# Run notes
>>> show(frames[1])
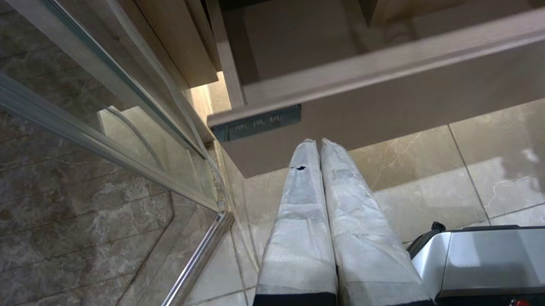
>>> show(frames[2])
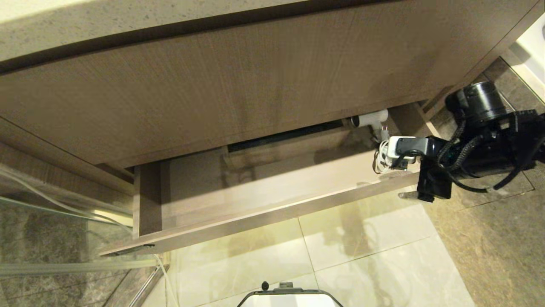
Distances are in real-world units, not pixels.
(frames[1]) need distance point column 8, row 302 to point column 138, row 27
65 centimetres
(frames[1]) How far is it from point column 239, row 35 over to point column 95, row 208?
It's about 49 centimetres.
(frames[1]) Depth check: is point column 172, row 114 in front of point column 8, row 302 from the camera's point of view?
yes
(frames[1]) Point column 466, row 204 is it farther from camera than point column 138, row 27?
yes
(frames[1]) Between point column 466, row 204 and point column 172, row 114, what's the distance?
Looks like 67 centimetres.
